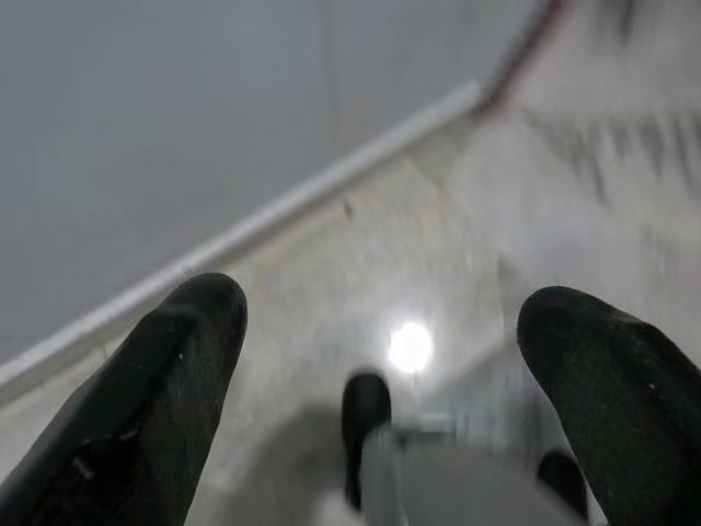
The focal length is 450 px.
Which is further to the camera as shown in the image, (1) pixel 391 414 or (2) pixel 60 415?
(1) pixel 391 414

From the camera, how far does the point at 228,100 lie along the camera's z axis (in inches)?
13.95

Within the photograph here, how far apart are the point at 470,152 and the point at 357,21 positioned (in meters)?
0.418

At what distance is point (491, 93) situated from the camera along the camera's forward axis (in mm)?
668

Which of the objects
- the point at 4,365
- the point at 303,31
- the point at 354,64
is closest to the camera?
the point at 303,31

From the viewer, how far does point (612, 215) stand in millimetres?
737

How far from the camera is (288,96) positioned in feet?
1.312

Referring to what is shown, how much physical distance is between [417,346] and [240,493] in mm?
320

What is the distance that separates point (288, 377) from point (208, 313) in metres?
0.590

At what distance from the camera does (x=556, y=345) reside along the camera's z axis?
0.090 meters

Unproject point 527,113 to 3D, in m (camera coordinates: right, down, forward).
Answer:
(0.301, -0.263, 0.770)

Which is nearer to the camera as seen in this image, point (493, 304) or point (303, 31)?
point (303, 31)

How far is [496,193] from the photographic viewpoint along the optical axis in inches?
28.58

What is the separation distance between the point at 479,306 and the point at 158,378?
0.662m

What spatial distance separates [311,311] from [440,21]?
0.414m

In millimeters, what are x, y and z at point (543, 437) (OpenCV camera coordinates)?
(276, 253, 647)

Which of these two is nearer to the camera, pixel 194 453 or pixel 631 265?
pixel 194 453

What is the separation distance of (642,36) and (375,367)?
0.826 m

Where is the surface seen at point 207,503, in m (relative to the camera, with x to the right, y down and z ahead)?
(-0.199, 0.323, 0.599)

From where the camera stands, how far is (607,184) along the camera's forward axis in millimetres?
751

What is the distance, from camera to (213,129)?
376 millimetres

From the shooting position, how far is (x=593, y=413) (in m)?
0.077

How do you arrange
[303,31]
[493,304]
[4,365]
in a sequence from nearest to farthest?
[303,31]
[4,365]
[493,304]
